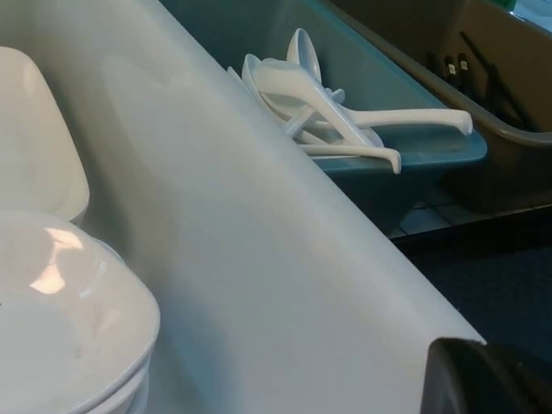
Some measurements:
Query: farther from camera: pixel <207, 193> or pixel <444, 332>?
Result: Pixel <207, 193>, it's more distant.
Query: Distance from pixel <2, 399> to pixel <26, 225>?
Result: Roughly 3.6 inches in a straight line.
Query: Estimate, in the real 3D scene, the distance from pixel <207, 193> to pixel <444, 332>.
Result: I'd say 6.0 inches.
Query: Let me check the distance from pixel <44, 159> to pixel <546, 150>.
Result: Estimated: 14.2 inches.
Query: Please tell me the depth of pixel <104, 28> as seen from the camera.
Result: That's 18.4 inches.
Query: Is pixel <26, 225> nearer the camera than pixel <546, 150>, or is it the reverse?
Result: Looks like pixel <26, 225>.
Query: Does pixel <2, 399> appear closer to the camera than pixel <44, 159> in this picture? (Y/N)
Result: Y
